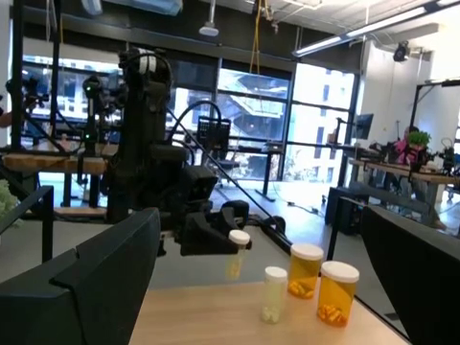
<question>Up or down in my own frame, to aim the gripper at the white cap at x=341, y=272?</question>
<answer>It's down.</answer>
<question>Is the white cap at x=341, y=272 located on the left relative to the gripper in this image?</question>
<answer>nope</answer>
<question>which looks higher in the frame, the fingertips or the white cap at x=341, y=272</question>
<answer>In the frame, the fingertips appear higher than the white cap at x=341, y=272.</answer>
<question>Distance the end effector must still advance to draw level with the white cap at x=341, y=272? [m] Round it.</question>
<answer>The white cap at x=341, y=272 is 0.22 m ahead.</answer>
